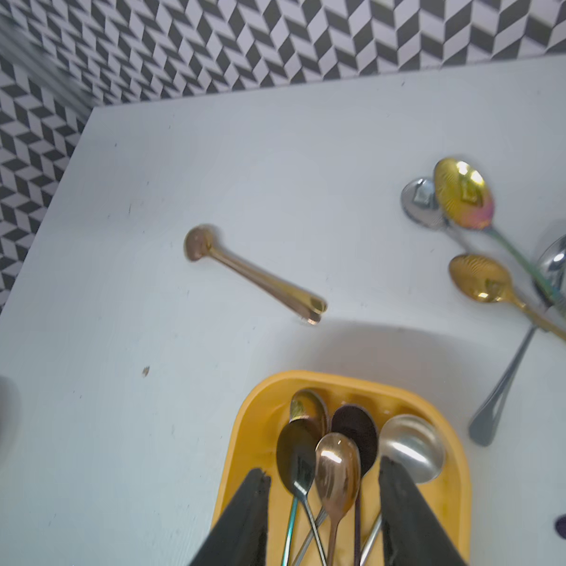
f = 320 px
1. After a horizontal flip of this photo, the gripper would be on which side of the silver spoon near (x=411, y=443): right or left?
right
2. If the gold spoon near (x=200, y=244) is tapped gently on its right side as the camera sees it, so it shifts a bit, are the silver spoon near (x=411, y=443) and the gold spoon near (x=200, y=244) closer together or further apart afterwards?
further apart
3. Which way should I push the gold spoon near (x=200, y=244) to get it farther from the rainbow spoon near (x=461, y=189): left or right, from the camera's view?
left
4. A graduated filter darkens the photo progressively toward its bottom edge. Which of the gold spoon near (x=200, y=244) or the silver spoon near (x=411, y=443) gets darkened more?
the silver spoon
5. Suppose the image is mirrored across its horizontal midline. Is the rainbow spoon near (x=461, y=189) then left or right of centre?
right
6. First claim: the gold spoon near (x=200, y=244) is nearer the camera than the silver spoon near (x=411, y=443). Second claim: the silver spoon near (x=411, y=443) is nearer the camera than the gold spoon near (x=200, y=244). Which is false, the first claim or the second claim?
the first claim
